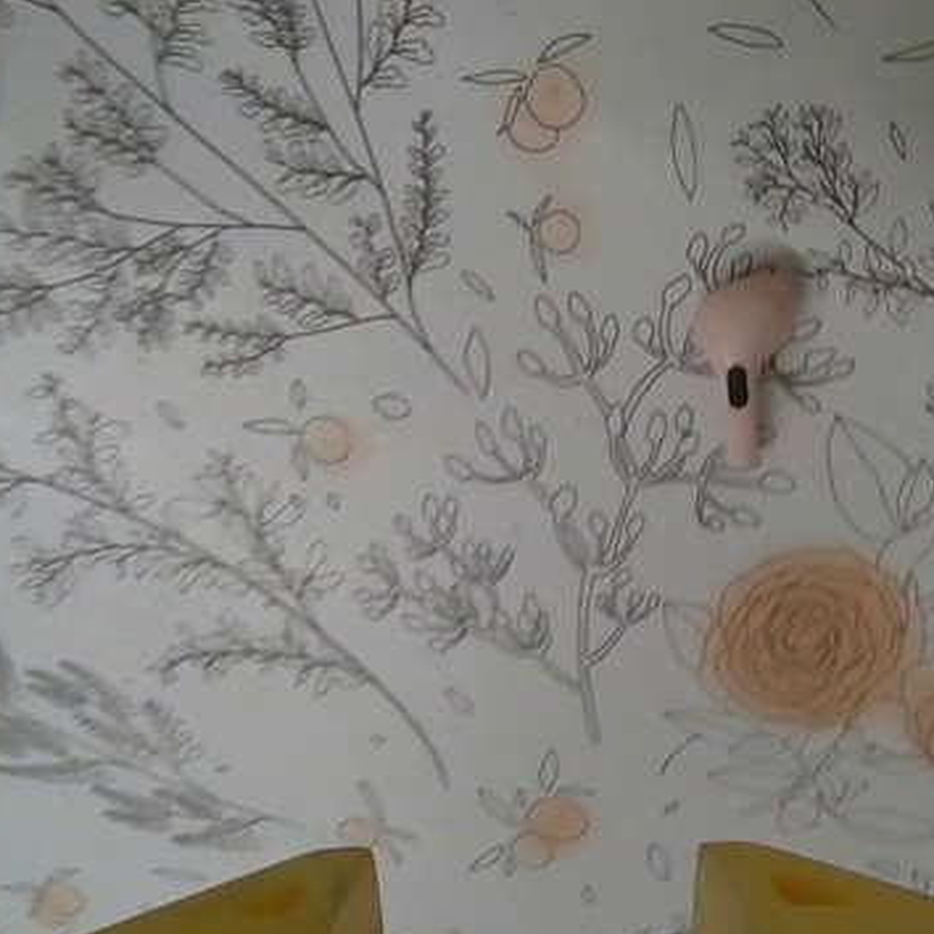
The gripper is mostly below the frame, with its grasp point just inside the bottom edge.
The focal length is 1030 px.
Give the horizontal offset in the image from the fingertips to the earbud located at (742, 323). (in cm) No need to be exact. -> 3 cm right or so.
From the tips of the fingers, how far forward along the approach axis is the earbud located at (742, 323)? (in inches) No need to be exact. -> 4 in ahead.
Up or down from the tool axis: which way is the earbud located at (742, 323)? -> Move the gripper up.
